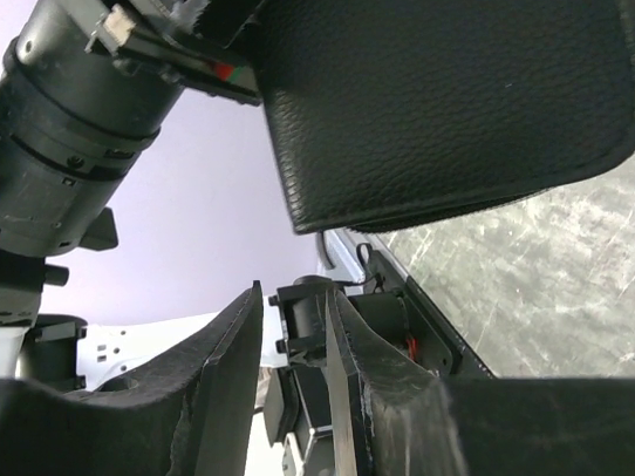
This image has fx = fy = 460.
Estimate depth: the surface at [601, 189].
Approximately 28 centimeters.
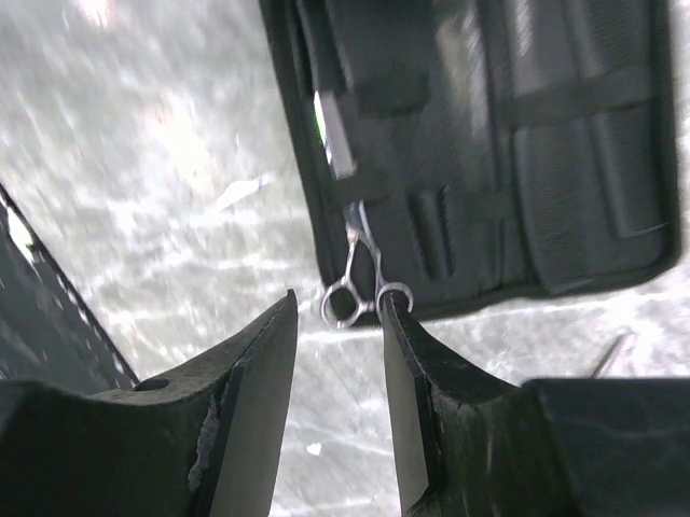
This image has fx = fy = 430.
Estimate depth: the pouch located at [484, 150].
Approximately 25 centimeters.
